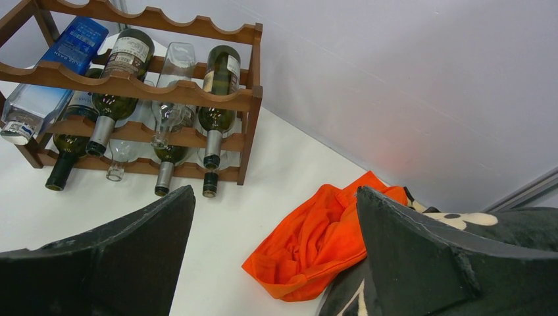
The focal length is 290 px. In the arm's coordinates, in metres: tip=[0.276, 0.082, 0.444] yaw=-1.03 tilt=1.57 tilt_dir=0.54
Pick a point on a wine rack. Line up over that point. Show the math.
Wine rack: pixel (51, 75)
Spot straight below the gripper: below the image
Gap right in the image ≈ -0.294 m
Gap up in the image ≈ 0.271 m
Image right, in the arm's axes = (cos(yaw), sin(yaw)) = (cos(-1.03), sin(-1.03)) = (0.515, -0.857)
Image up, in the arm's axes = (-sin(yaw), cos(yaw)) = (0.857, 0.515)
Move = gap right · image right + gap up · image up = -0.294 · (0.515, -0.857) + 0.271 · (0.857, 0.515) = (0.081, 0.392) m
New position = tip + move = (0.276, 0.082) + (0.081, 0.392) = (0.357, 0.474) m
Length of the move = √(0.081² + 0.392²) = 0.400 m
Lined up before the move (within 0.02 m)? 0.400 ≥ 0.02, so no
